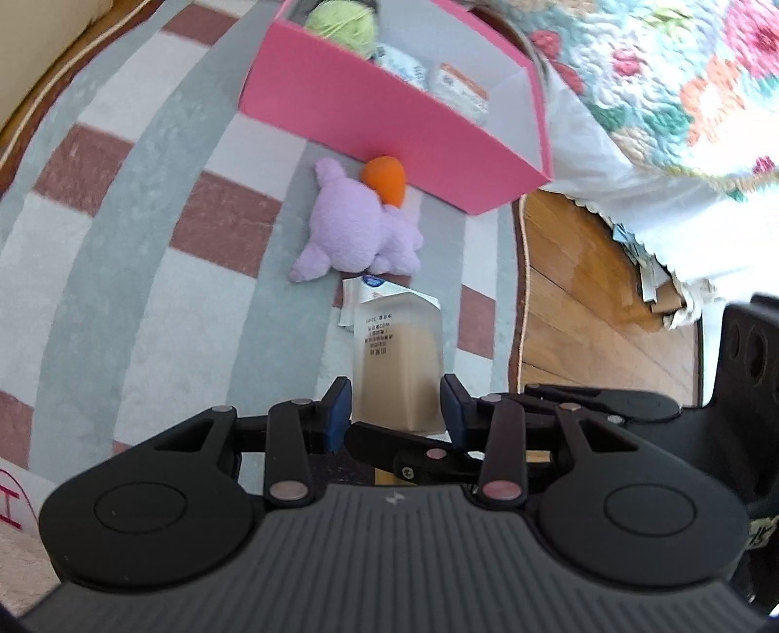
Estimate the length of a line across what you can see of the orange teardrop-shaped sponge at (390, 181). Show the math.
Real size ~ 4.2 cm
Edge pixels: (370, 160), (404, 196)
Apparent size = sqrt((404 - 370)**2 + (196 - 160)**2) = 50 px
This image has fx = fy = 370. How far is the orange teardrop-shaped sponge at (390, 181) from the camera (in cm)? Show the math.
Distance from the camera = focal length * real size / apparent size = 370 * 4.2 / 50 = 31.1 cm
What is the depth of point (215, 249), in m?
0.228
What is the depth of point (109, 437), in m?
0.159
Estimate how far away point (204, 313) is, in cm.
21.5
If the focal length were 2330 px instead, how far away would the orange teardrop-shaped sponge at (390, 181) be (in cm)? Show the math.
Distance from the camera = focal length * real size / apparent size = 2330 * 4.2 / 50 = 195.7 cm
